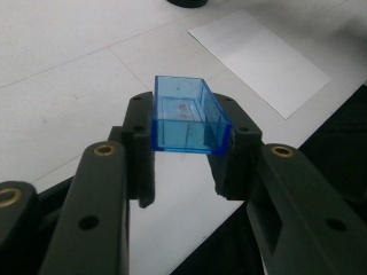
Quick one: depth of pixel (302, 165)? (Unit: meters)
0.08 m.
depth from camera for pixel (32, 233)
(Unit: meters)
0.06 m.
Tell me how far it is between pixel (349, 12) and pixel (133, 137). (Unit: meters)
0.48 m.
I need the actual distance from pixel (356, 96) to pixel (302, 165), not the on-screen one. (Unit: meters)
0.33 m.
Compare the depth of pixel (356, 96) and pixel (349, 12). Which is farther?
Pixel (349, 12).
closest to cam between pixel (289, 76) and pixel (165, 258)?
Pixel (165, 258).
